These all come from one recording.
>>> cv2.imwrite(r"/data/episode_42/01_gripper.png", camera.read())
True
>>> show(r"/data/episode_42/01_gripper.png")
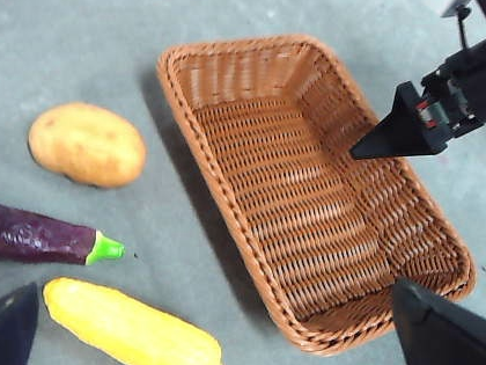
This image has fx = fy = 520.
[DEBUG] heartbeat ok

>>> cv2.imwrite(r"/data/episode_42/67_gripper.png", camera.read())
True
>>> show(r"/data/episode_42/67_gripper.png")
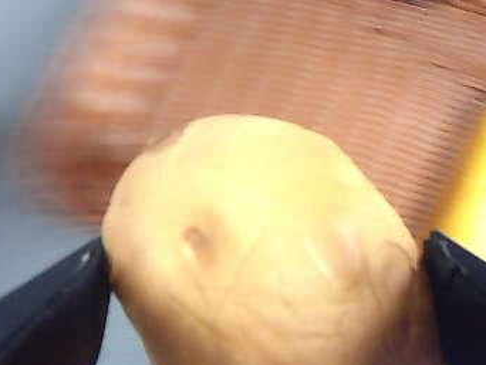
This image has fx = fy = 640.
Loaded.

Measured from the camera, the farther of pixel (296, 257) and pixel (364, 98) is pixel (364, 98).
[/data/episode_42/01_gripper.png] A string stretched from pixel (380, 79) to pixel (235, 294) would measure 35 cm.
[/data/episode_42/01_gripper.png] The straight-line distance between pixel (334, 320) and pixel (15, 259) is 24 cm.
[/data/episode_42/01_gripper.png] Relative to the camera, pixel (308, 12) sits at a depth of 68 cm.
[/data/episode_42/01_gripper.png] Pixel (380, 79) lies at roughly 65 cm from the camera.
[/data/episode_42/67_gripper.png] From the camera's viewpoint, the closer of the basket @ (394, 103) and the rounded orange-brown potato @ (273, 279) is the rounded orange-brown potato.
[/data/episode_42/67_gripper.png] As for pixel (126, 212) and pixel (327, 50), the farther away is pixel (327, 50).
